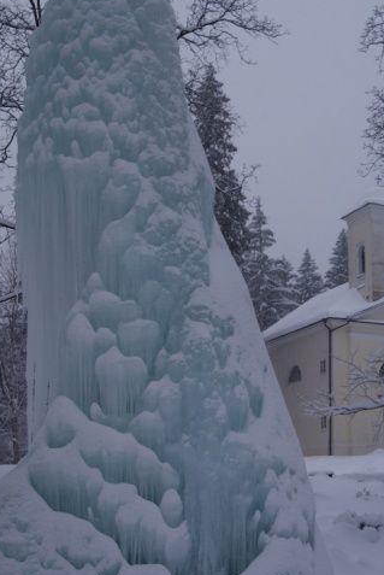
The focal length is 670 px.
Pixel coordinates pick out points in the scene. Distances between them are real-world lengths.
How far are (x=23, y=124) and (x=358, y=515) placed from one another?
9.10 metres

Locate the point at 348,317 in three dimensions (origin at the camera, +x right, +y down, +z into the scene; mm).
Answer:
(7018, 1350, 30006)

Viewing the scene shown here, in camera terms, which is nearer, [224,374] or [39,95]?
[224,374]

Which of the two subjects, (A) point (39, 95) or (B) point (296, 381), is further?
(B) point (296, 381)

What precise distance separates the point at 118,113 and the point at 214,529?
2.30 m

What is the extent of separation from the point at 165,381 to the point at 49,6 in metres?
2.50

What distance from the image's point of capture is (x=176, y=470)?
10.8 feet

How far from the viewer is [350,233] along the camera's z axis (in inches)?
1328

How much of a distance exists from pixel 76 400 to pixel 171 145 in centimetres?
156

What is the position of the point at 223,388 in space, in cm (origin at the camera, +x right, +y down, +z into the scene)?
(16, 53, 349)

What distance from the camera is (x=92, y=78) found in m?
3.96

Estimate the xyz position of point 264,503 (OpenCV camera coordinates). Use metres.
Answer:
(0.37, 1.10, 3.41)

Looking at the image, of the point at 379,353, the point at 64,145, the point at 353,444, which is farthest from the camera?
the point at 353,444

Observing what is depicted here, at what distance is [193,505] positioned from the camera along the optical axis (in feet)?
10.6

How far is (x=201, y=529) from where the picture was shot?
3.20 m

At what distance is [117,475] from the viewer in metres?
3.21

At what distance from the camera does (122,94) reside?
390 centimetres

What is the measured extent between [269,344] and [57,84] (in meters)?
32.3

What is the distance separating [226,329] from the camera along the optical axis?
12.0ft

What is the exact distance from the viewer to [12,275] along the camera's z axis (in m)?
26.1

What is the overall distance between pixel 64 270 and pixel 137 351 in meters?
0.77

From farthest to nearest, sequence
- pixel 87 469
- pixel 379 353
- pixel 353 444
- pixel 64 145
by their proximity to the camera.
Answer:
pixel 353 444 → pixel 379 353 → pixel 64 145 → pixel 87 469

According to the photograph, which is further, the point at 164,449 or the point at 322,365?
the point at 322,365
